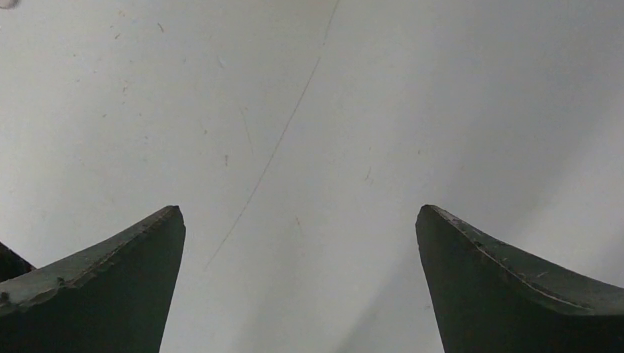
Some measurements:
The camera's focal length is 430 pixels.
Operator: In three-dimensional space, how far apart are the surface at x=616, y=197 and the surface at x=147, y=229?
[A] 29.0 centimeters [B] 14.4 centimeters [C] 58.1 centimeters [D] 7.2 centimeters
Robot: A
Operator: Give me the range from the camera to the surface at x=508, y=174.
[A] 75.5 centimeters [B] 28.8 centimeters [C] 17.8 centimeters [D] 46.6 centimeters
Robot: B
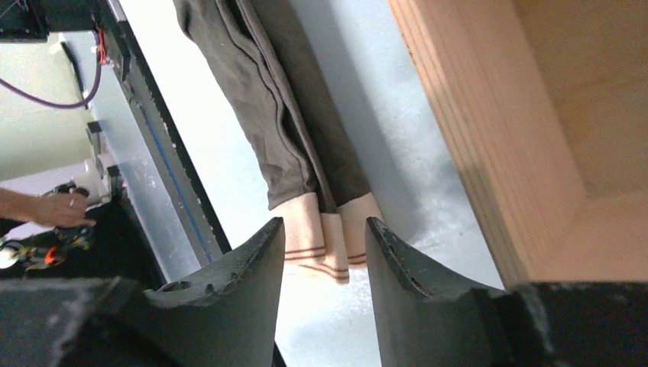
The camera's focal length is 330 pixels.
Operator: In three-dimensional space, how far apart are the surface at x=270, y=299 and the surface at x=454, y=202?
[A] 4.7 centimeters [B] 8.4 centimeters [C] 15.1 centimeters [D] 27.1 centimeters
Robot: B
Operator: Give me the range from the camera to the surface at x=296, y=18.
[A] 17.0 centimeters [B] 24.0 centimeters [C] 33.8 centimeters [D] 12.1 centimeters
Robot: A
